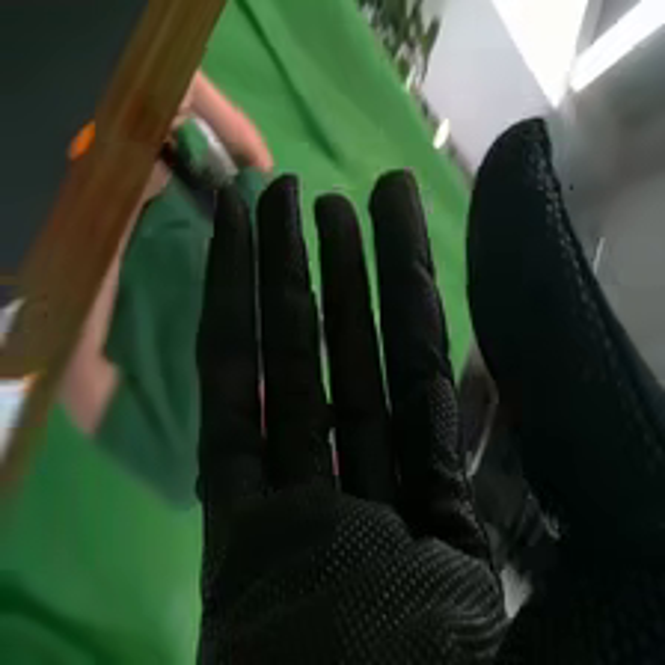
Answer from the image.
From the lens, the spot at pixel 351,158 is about 1327 millimeters away.
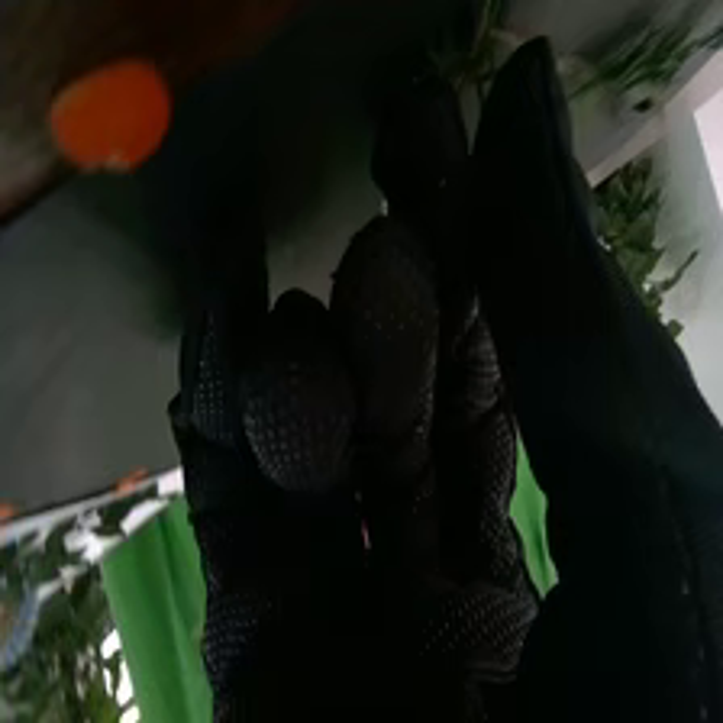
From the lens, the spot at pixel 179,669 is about 1320 millimeters away.
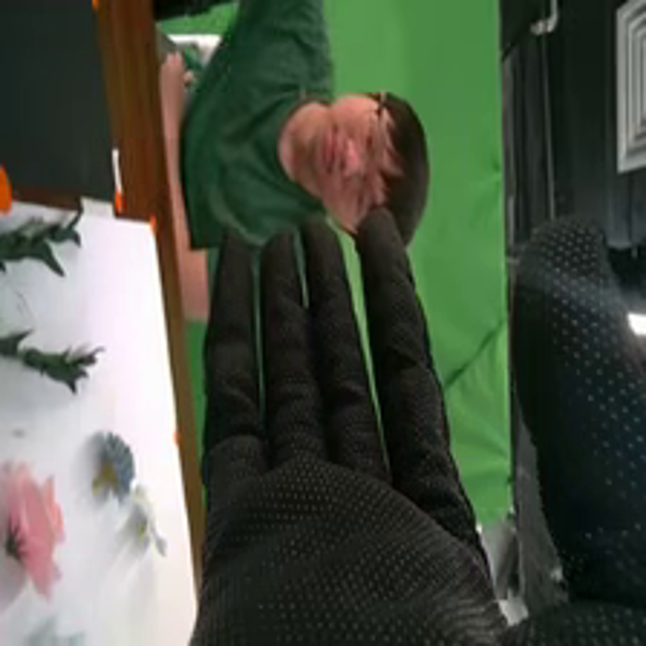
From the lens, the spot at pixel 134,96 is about 371 millimeters away.
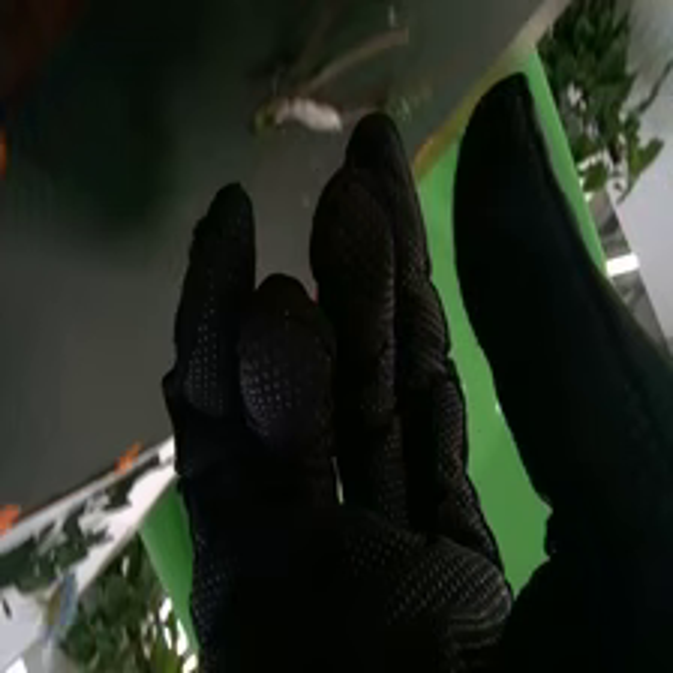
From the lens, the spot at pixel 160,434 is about 265 millimeters away.
